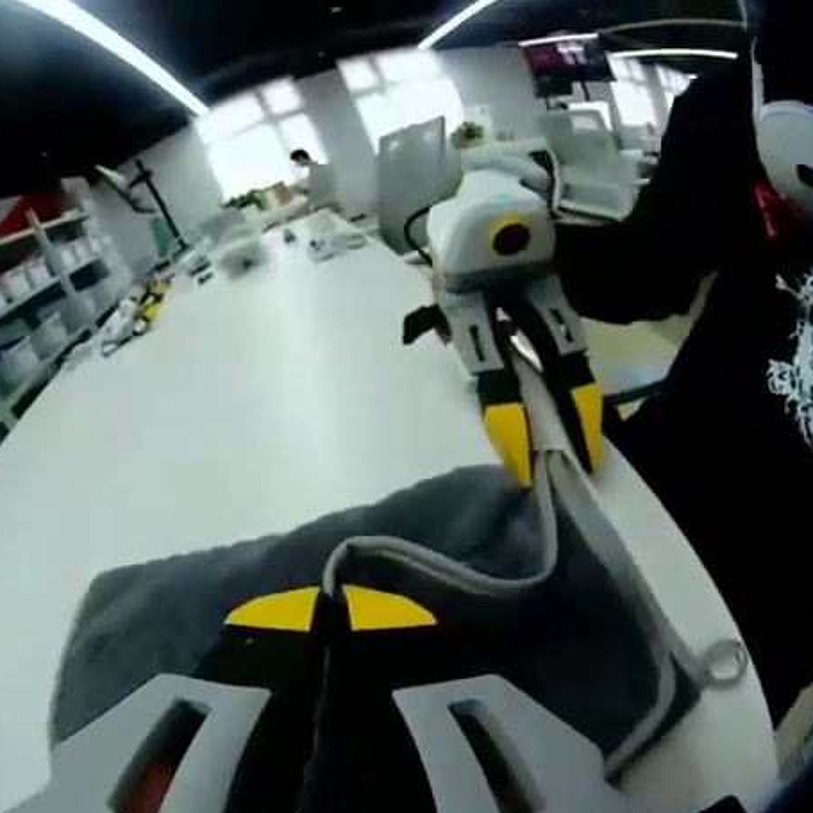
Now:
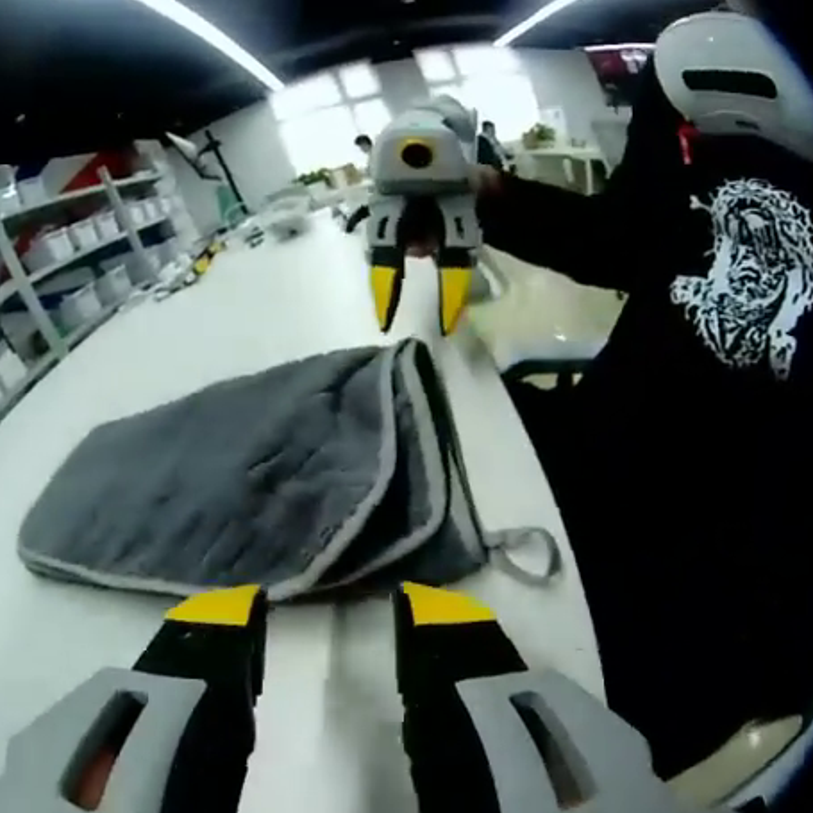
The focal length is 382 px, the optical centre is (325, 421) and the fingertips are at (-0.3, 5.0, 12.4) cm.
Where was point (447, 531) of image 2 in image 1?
[680, 684]
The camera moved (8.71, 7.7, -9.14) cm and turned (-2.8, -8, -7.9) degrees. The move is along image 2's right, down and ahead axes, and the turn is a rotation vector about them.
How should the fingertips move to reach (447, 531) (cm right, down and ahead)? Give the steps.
In image 1: (680, 684)
Lens distortion: too large to triangulate
Depth by eye ≈ 14.7 cm
Right of the camera ≈ 5.0 cm
Down from the camera ≈ 4.5 cm
From the fingertips = (right, down, depth) - fingertips = (5.0, 4.5, 14.7) - (-0.3, 5.0, 12.4) = (5.3, -0.5, 2.3) cm
If I closed now, would that point be between the fingertips? no
